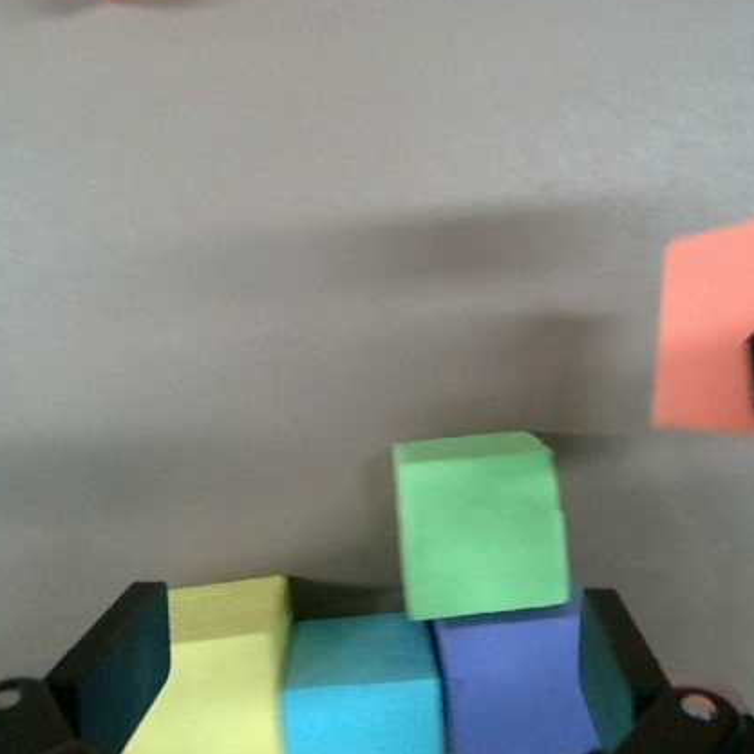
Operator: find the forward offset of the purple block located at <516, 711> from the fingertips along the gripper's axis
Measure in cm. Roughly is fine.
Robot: Still 10 centimetres.
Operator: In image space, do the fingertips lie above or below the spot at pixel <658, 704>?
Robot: The fingertips appear above the spot at pixel <658, 704> in the photo.
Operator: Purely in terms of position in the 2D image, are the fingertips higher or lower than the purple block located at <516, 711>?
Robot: The fingertips are higher in the 2D image.
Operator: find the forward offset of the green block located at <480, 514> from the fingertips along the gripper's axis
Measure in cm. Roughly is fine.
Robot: Still 10 centimetres.
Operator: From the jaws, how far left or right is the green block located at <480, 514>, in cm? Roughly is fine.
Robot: My estimate is 3 centimetres right.
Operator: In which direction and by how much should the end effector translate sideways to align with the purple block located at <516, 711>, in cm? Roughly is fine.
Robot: Something like 5 centimetres right.
